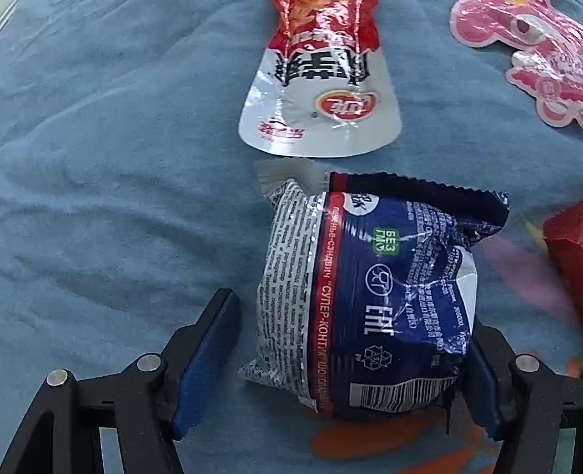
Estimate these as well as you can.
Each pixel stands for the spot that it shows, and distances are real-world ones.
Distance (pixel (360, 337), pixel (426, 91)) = 0.104 m.
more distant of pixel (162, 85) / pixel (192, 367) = Pixel (162, 85).
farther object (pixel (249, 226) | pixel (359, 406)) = Pixel (249, 226).
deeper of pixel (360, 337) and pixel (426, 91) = Pixel (426, 91).
